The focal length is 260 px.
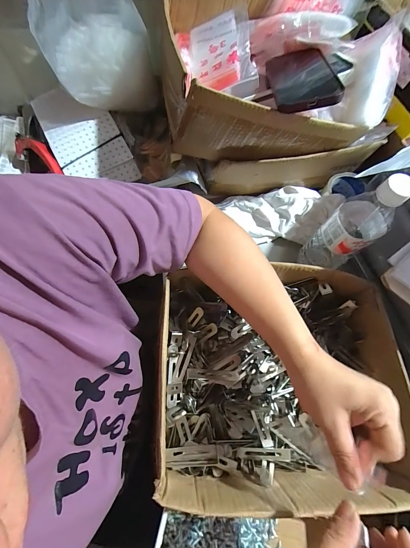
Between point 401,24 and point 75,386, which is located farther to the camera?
point 401,24

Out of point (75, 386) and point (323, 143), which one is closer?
point (75, 386)

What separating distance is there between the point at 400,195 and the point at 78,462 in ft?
1.486

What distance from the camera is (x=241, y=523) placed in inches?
13.58

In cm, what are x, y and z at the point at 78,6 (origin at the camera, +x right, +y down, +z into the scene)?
(-19.0, -39.5, 37.6)

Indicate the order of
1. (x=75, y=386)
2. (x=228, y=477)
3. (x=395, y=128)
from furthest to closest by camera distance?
(x=395, y=128) → (x=228, y=477) → (x=75, y=386)

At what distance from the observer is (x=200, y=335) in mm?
363

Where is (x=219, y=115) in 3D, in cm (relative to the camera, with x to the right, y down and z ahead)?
(1.7, -21.9, 36.3)

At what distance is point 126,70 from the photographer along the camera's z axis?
1.434ft

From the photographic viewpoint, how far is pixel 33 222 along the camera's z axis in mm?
178

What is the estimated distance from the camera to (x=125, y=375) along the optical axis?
293 millimetres

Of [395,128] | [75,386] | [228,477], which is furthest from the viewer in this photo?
[395,128]

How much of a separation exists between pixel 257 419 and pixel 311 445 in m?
0.082

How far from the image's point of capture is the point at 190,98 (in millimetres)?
347

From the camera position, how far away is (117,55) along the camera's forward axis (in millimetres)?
416

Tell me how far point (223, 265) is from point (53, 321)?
18.3 cm

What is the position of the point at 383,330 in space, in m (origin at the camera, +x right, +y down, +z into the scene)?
(0.246, 0.079, 0.380)

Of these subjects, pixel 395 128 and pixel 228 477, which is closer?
pixel 228 477

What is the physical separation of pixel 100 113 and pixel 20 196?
39.0 centimetres

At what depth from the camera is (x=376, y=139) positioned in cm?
46.2

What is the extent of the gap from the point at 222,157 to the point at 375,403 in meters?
0.397

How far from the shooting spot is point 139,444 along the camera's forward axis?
0.523m

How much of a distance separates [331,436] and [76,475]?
0.246 m
